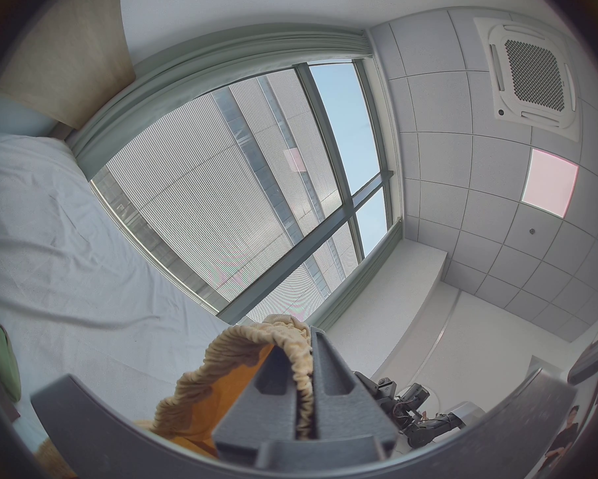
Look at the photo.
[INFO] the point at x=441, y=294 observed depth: 233.5cm
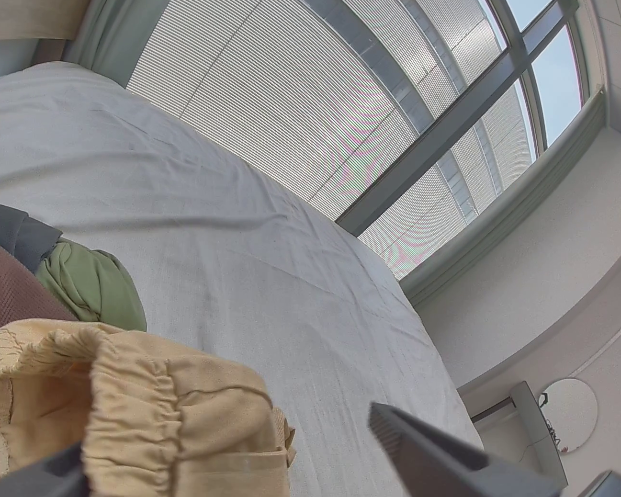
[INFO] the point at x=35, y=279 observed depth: 11.3cm
